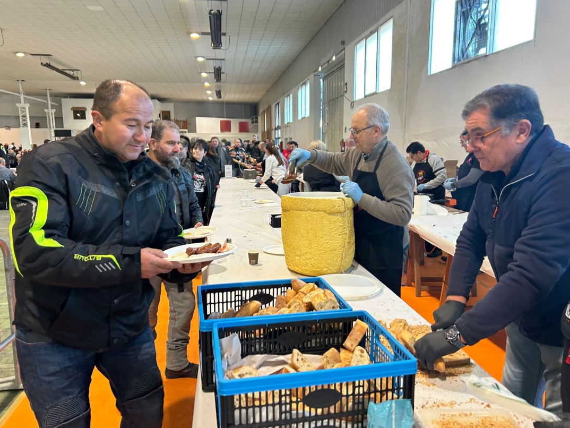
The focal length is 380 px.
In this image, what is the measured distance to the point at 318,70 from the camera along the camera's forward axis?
1085 cm

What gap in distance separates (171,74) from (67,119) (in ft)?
31.0

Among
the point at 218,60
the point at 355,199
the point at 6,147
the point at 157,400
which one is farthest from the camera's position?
the point at 6,147

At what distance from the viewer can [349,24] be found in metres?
8.41

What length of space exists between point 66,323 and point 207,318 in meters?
0.47

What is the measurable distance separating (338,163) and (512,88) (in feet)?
5.14

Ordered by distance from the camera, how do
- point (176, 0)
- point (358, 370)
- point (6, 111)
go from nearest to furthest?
point (358, 370), point (176, 0), point (6, 111)

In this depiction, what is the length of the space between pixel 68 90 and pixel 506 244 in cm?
2403

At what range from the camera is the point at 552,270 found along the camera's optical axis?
110cm

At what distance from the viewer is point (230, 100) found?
25.2 meters

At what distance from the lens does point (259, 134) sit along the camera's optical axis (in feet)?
85.7

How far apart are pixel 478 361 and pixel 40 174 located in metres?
3.01

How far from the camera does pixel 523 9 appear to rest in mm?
3861

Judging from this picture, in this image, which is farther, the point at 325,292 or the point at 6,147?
the point at 6,147

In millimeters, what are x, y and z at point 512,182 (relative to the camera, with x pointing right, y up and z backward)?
(761, 105, -1271)

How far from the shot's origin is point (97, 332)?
1.34 metres

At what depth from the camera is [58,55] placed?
13349mm

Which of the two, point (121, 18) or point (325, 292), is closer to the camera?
point (325, 292)

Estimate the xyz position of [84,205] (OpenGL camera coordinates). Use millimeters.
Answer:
(-671, 29, -1280)

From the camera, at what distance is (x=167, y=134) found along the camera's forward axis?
8.97ft

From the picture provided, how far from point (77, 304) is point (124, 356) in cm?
34

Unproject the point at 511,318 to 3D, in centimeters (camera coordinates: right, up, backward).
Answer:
(68, -32, -114)

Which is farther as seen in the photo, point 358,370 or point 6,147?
point 6,147
